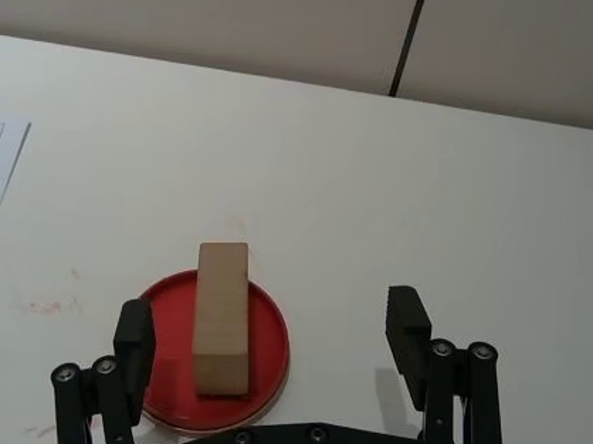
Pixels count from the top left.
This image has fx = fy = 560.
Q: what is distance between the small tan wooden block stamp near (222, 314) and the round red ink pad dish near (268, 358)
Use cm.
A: About 3 cm.
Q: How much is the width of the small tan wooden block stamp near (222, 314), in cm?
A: 2 cm
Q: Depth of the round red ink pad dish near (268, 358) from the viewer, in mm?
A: Roughly 204 mm from the viewpoint.
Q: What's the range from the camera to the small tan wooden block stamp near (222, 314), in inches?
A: It's about 7 in away.
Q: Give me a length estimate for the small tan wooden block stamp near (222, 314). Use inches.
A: It's about 2 in long.
